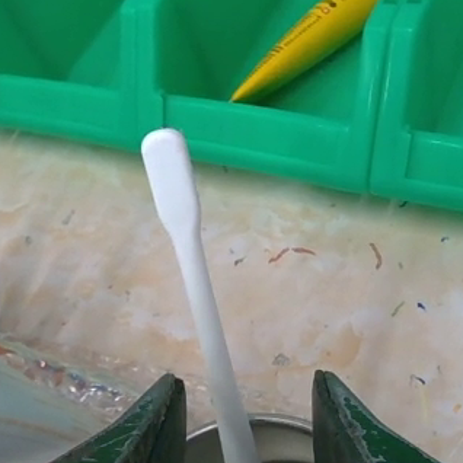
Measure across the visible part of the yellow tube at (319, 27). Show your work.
Actual size: about 2.4 cm
Edge pixels: (307, 13), (338, 48)
Size in pixels = sqrt((338 - 307)^2 + (48 - 13)^2) = 47 px
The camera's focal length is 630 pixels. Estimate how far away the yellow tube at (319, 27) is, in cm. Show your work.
Distance = focal length * actual size / size in pixels = 630 * 2.4 / 47 = 32.2 cm
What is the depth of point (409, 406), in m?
0.25
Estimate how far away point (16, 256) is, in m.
0.34
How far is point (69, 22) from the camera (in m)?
0.39
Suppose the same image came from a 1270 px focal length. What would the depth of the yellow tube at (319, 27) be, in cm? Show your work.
Distance = focal length * actual size / size in pixels = 1270 * 2.4 / 47 = 64.9 cm
